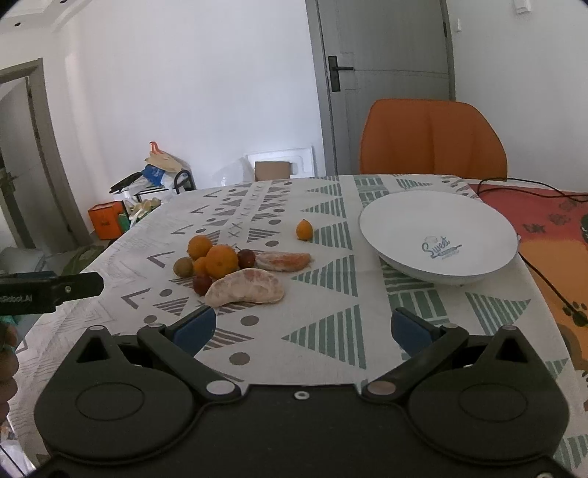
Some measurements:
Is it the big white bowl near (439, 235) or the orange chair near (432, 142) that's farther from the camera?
orange chair

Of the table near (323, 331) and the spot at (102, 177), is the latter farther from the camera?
yes

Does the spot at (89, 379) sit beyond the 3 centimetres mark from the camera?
yes

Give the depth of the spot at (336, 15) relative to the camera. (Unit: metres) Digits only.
1.232

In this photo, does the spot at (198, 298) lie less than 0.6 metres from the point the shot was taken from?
yes

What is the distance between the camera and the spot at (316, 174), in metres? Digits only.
1.816

